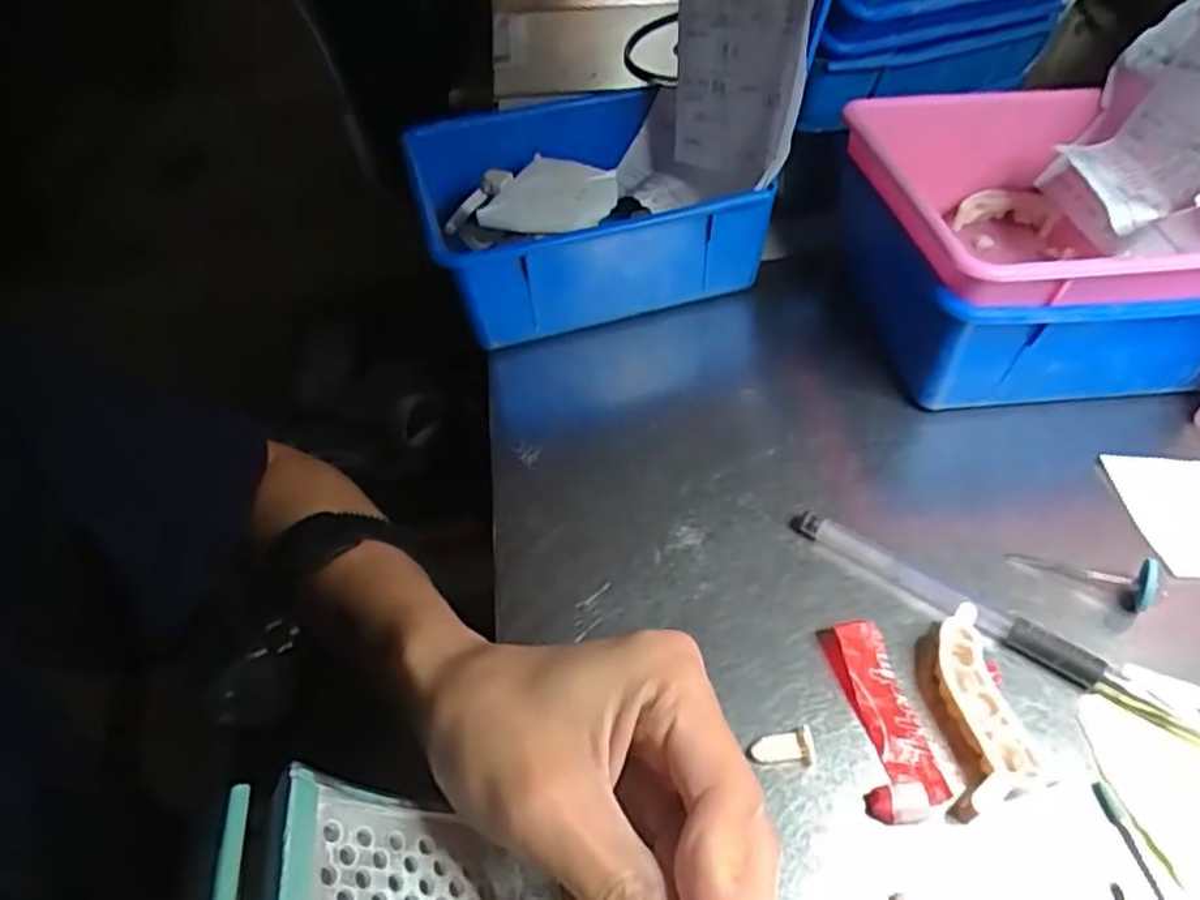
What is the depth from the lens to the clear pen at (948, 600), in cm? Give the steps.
Opposite edges: (796, 516), (1109, 682)
Actual size parallel to the image plane ≈ 13.2 cm
Apparent size = √((1109 - 796)² + (682 - 516)²) = 354 px
Focal length ≈ 770 px
Distance from the camera = focal length · actual size / apparent size = 770 · 13.2 / 354 = 28.7 cm
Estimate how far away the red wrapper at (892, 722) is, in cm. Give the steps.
Opposite edges: (834, 625), (918, 822)
Actual size parallel to the image plane ≈ 7.1 cm
Apparent size = √((918 - 834)² + (822 - 625)²) = 214 px
Distance from the camera = focal length · actual size / apparent size = 770 · 7.1 / 214 = 25.5 cm
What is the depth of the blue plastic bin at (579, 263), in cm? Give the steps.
Opposite edges: (435, 261), (776, 183)
Actual size parallel to the image plane ≈ 19.6 cm
Apparent size = √((776 - 435)² + (261 - 183)²) = 350 px
Distance from the camera = focal length · actual size / apparent size = 770 · 19.6 / 350 = 43.1 cm
